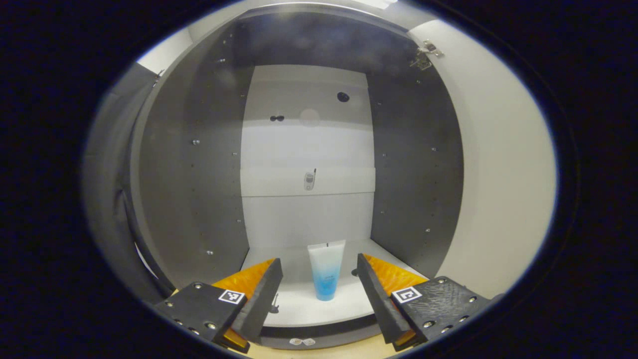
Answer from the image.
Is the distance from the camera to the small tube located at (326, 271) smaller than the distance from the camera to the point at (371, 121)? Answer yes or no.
Yes

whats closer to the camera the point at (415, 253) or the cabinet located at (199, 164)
For the point at (415, 253) versus the cabinet located at (199, 164), closer to the camera is the cabinet located at (199, 164).

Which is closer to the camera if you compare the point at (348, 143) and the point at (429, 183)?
Of the point at (348, 143) and the point at (429, 183), nearest the camera position is the point at (429, 183).

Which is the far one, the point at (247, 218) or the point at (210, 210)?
From the camera's viewpoint, the farther of the point at (247, 218) and the point at (210, 210) is the point at (247, 218).

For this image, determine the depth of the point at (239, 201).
The point at (239, 201) lies at roughly 36.5 centimetres from the camera.

